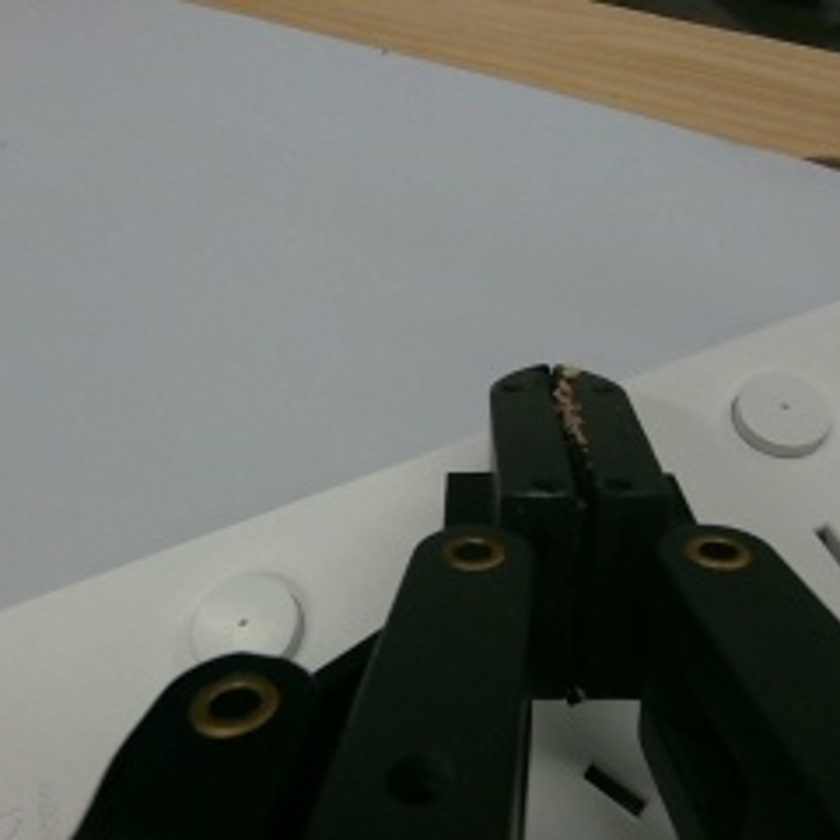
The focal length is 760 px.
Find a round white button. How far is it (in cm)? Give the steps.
Position in the image: (782, 411)
Edges: (733, 416), (831, 416)
Size in pixels = 831 − 733 = 98 px
Physical size ≈ 1.5 cm
Depth = focal length × physical size ÷ size in pixels = 760 × 1.5 ÷ 98 = 11.6 cm
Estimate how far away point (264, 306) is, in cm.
18.1
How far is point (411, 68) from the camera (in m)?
0.236
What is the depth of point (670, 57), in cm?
27.5
